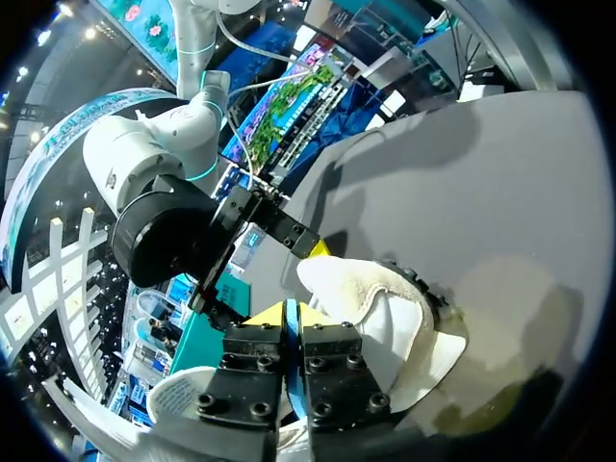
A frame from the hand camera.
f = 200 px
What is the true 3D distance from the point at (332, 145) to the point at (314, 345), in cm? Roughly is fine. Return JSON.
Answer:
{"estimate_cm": 78}
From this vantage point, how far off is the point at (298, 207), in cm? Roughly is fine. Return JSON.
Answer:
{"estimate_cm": 67}
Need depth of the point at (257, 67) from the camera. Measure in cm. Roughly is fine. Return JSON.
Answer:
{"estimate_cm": 165}
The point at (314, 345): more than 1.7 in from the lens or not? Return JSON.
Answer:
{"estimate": true}
